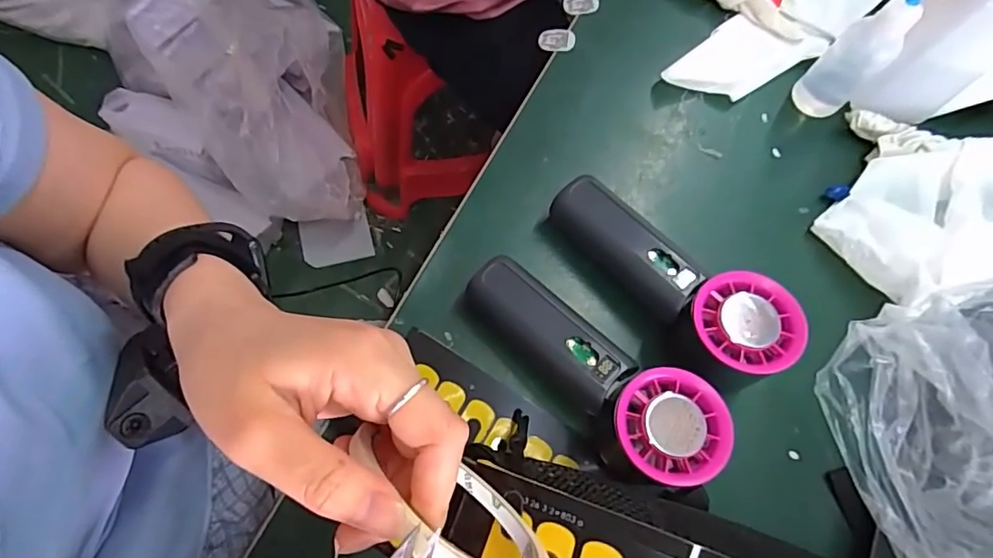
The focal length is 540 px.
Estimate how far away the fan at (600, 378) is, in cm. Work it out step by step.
Endpoints: (463, 298), (728, 463)
Actual span: about 17.6 cm
Span in pixels = sqrt((728 - 463)^2 + (463 - 298)^2) = 312 px
Depth = focal length * actual span / span in pixels = 540 * 17.6 / 312 = 30.5 cm
